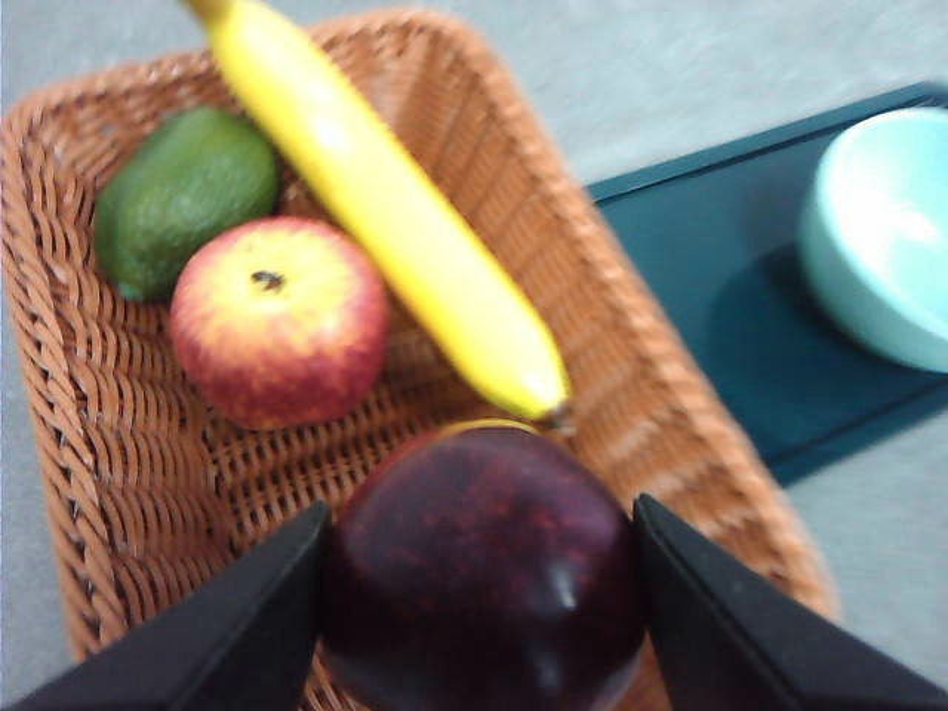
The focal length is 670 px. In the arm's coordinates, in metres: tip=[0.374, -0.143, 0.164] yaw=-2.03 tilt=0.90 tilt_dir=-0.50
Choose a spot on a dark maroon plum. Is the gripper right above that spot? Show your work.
Dark maroon plum: at (482, 571)
Spot straight below the gripper: (490, 518)
Gap right in the image ≈ -0.002 m
Gap up in the image ≈ -0.014 m
Image right, in the arm's axes = (cos(yaw), sin(yaw)) = (cos(-2.03), sin(-2.03)) = (-0.443, -0.896)
Image up, in the arm's axes = (-sin(yaw), cos(yaw)) = (0.896, -0.443)
Move = gap right × image right + gap up × image up = -0.002 × (-0.443, -0.896) + (-0.014) × (0.896, -0.443) = (-0.012, 0.008) m
Target = tip + move = (0.374, -0.143) + (-0.012, 0.008) = (0.362, -0.135) m
Length of the move = √((-0.012)² + 0.008²) = 0.014 m
Lined up (within 0.02 m)? 0.014 < 0.02, so yes
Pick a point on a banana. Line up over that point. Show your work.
Banana: at (462, 296)
Spot straight below the gripper: (490, 518)
Gap right in the image ≈ -0.004 m
Gap up in the image ≈ 0.104 m
Image right, in the arm's axes = (cos(yaw), sin(yaw)) = (cos(-2.03), sin(-2.03)) = (-0.443, -0.896)
Image up, in the arm's axes = (-sin(yaw), cos(yaw)) = (0.896, -0.443)
Move = gap right × image right + gap up × image up = -0.004 × (-0.443, -0.896) + 0.104 × (0.896, -0.443) = (0.095, -0.042) m
Target = tip + move = (0.374, -0.143) + (0.095, -0.042) = (0.469, -0.185) m
Length of the move = √(0.095² + (-0.042)²) = 0.104 m
Lined up already (within 0.02 m)? 0.104 ≥ 0.02, so no
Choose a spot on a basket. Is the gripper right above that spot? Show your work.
Basket: at (163, 492)
Spot straight below the gripper: (490, 518)
Gap right in the image ≈ -0.100 m
Gap up in the image ≈ 0.037 m
Image right, in the arm's axes = (cos(yaw), sin(yaw)) = (cos(-2.03), sin(-2.03)) = (-0.443, -0.896)
Image up, in the arm's axes = (-sin(yaw), cos(yaw)) = (0.896, -0.443)
Move = gap right × image right + gap up × image up = -0.100 × (-0.443, -0.896) + 0.037 × (0.896, -0.443) = (0.077, 0.073) m
Target = tip + move = (0.374, -0.143) + (0.077, 0.073) = (0.451, -0.070) m
Length of the move = √(0.077² + 0.073²) = 0.106 m
Lined up (within 0.02 m)? 0.106 ≥ 0.02, so no
